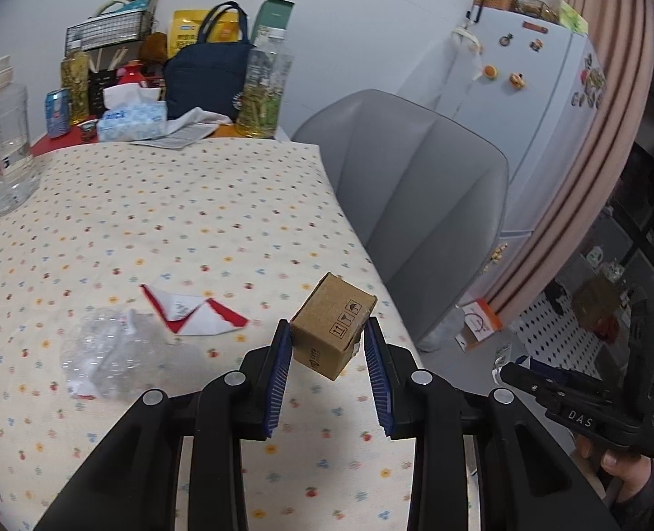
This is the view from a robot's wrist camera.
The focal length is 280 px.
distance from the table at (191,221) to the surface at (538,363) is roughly 39 centimetres
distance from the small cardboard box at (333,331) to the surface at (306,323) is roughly 1 centimetre
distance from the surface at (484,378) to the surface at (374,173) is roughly 113 centimetres
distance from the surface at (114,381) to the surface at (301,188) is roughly 34 centimetres
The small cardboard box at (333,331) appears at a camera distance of 11 centimetres.
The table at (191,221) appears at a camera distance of 28 centimetres.
